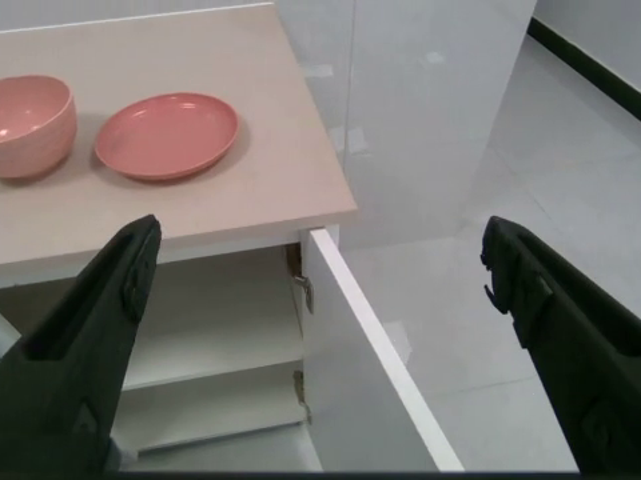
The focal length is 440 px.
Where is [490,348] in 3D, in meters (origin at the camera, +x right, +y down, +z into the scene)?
(0.455, 0.293, 1.192)

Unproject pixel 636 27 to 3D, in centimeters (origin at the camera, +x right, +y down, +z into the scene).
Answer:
(122.6, -83.0, 175.0)

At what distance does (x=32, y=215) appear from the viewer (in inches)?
17.25

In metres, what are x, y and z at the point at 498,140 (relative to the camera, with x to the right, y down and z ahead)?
(0.689, -0.386, 1.727)

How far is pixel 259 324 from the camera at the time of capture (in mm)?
762

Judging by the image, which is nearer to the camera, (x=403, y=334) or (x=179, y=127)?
(x=179, y=127)

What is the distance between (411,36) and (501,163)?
0.850m

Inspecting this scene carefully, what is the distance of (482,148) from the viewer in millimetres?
1281

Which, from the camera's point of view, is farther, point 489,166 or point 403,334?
point 489,166

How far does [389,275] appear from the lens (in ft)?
4.378

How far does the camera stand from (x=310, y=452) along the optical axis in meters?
1.009

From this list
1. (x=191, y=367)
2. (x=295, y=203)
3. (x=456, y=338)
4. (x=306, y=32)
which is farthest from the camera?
(x=456, y=338)

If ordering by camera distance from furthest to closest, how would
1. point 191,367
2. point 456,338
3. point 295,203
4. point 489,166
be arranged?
point 489,166, point 456,338, point 191,367, point 295,203

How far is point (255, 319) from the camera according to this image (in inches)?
30.20

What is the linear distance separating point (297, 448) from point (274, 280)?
46.0 centimetres

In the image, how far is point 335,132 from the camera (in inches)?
43.89

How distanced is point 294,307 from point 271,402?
29.1 cm

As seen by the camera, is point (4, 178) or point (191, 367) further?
point (191, 367)

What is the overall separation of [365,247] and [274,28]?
2.632 feet

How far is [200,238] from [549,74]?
2082 millimetres

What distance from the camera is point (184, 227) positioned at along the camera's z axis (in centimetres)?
42.4

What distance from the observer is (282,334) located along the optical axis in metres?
0.751

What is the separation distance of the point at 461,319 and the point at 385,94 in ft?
2.135
